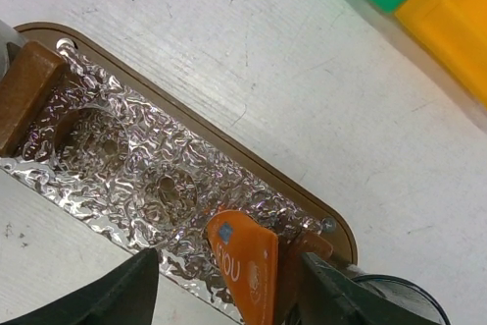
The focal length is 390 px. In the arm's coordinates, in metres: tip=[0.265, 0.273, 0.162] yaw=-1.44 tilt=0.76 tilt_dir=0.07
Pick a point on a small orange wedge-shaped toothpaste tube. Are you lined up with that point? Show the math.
Small orange wedge-shaped toothpaste tube: pixel (245, 247)
Where the gripper would land if lowered vertically: (225, 259)
Offset right in the picture ~ 0.006 m
Offset up in the picture ~ 0.006 m
Picture right, in the arm's axes = (cos(yaw), sin(yaw)) = (cos(-1.44), sin(-1.44)) = (0.130, -0.991)
Picture up, in the arm's axes = (-sin(yaw), cos(yaw)) = (0.991, 0.130)
Move = offset right * picture right + offset up * picture up = 0.006 * (0.130, -0.991) + 0.006 * (0.991, 0.130) = (0.007, -0.005) m
Goal = tip + move = (0.265, 0.273) + (0.007, -0.005) = (0.272, 0.268) m
Distance to move = sqrt(0.007**2 + (-0.005)**2) = 0.009 m
Lined up (within 0.02 m)? 0.009 < 0.02, so yes
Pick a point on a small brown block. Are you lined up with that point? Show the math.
Small brown block: pixel (21, 95)
Where the gripper would land if lowered vertically: (225, 259)
Offset right in the picture ~ -0.100 m
Offset up in the picture ~ 0.070 m
Picture right, in the arm's axes = (cos(yaw), sin(yaw)) = (cos(-1.44), sin(-1.44)) = (0.130, -0.991)
Picture up, in the arm's axes = (-sin(yaw), cos(yaw)) = (0.991, 0.130)
Move = offset right * picture right + offset up * picture up = -0.100 * (0.130, -0.991) + 0.070 * (0.991, 0.130) = (0.056, 0.108) m
Goal = tip + move = (0.265, 0.273) + (0.056, 0.108) = (0.321, 0.381) m
Distance to move = sqrt(0.056**2 + 0.108**2) = 0.122 m
Lined up (within 0.02 m)? 0.122 >= 0.02, so no
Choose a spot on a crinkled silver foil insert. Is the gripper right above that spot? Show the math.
Crinkled silver foil insert: pixel (131, 173)
Where the gripper would land if lowered vertically: (225, 259)
Offset right in the picture ~ -0.048 m
Offset up in the picture ~ 0.032 m
Picture right, in the arm's axes = (cos(yaw), sin(yaw)) = (cos(-1.44), sin(-1.44)) = (0.130, -0.991)
Picture up, in the arm's axes = (-sin(yaw), cos(yaw)) = (0.991, 0.130)
Move = offset right * picture right + offset up * picture up = -0.048 * (0.130, -0.991) + 0.032 * (0.991, 0.130) = (0.025, 0.052) m
Goal = tip + move = (0.265, 0.273) + (0.025, 0.052) = (0.290, 0.325) m
Distance to move = sqrt(0.025**2 + 0.052**2) = 0.058 m
Lined up (within 0.02 m)? 0.058 >= 0.02, so no
